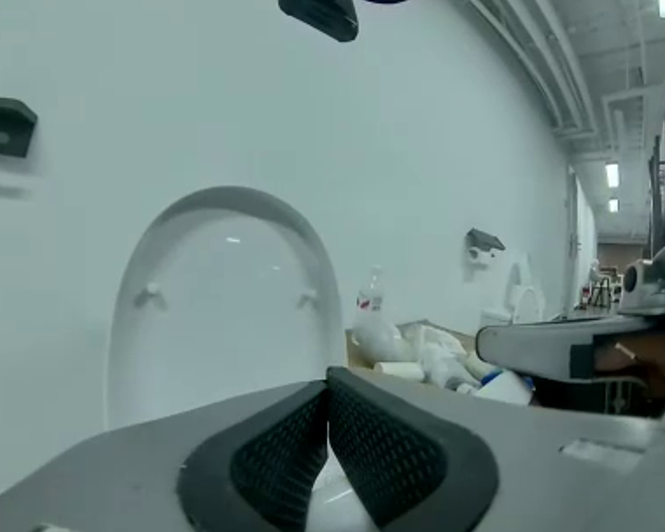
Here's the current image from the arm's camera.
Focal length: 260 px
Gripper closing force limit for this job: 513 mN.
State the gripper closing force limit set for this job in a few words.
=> 513 mN
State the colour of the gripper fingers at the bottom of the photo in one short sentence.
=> The gripper fingers are black.
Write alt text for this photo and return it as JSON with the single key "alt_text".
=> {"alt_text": "Wrist-camera view past two dark gripper fingers toward a toilet with its lid up against a plain wall, with a box of assorted items to the right."}
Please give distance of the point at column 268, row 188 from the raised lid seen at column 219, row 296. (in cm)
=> 35.3 cm
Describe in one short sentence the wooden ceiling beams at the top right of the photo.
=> The ceiling at the top right has pale pipes running along it, not wooden beams.
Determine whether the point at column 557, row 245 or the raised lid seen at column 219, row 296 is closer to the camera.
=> the raised lid seen at column 219, row 296
